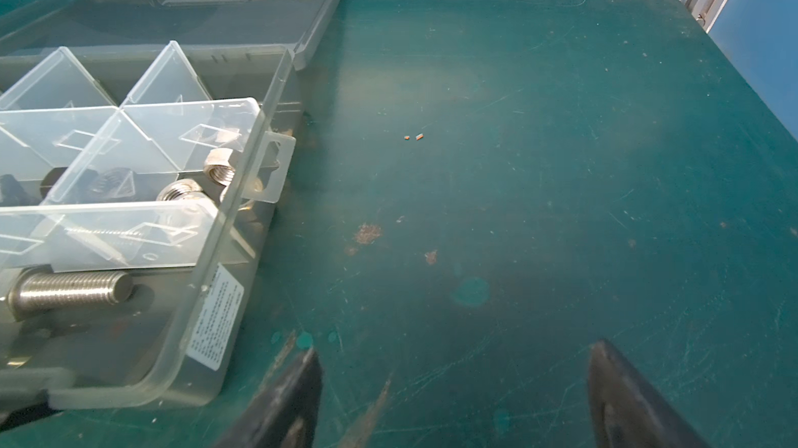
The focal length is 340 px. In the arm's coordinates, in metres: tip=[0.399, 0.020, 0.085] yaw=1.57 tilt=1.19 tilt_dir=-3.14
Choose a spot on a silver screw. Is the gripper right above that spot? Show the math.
Silver screw: at (69, 293)
Spot straight below the gripper: (451, 428)
Gap right in the image ≈ -0.194 m
Gap up in the image ≈ 0.050 m
Image right, in the arm's axes = (cos(yaw), sin(yaw)) = (cos(1.57), sin(1.57)) = (0.001, 1.000)
Image up, in the arm's axes = (-sin(yaw), cos(yaw)) = (-1.000, 0.001)
Move = gap right × image right + gap up × image up = -0.194 × (0.001, 1.000) + 0.050 × (-1.000, 0.001) = (-0.050, -0.194) m
Goal = tip + move = (0.399, 0.020) + (-0.050, -0.194) = (0.349, -0.174) m
Length of the move = √((-0.050)² + (-0.194)²) = 0.200 m
Lined up (within 0.02 m)? 0.200 ≥ 0.02, so no
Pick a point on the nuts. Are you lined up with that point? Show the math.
Nuts: at (219, 171)
Spot straight below the gripper: (451, 428)
Gap right in the image ≈ -0.144 m
Gap up in the image ≈ 0.123 m
Image right, in the arm's axes = (cos(yaw), sin(yaw)) = (cos(1.57), sin(1.57)) = (0.001, 1.000)
Image up, in the arm's axes = (-sin(yaw), cos(yaw)) = (-1.000, 0.001)
Move = gap right × image right + gap up × image up = -0.144 × (0.001, 1.000) + 0.123 × (-1.000, 0.001) = (-0.123, -0.144) m
Goal = tip + move = (0.399, 0.020) + (-0.123, -0.144) = (0.276, -0.124) m
Length of the move = √((-0.123)² + (-0.144)²) = 0.189 m
Lined up (within 0.02 m)? 0.189 ≥ 0.02, so no
